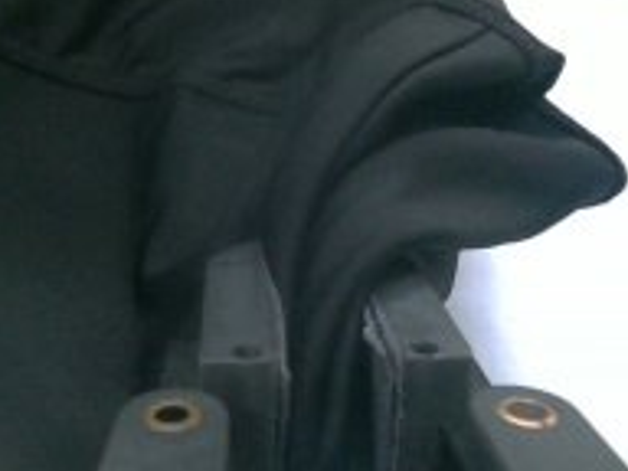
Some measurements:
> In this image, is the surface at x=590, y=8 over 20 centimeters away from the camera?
yes
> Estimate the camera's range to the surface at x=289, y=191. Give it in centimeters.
11.4 centimeters
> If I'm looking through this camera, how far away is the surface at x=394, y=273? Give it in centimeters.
10.5 centimeters
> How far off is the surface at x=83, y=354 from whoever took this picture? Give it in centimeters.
15.6 centimeters
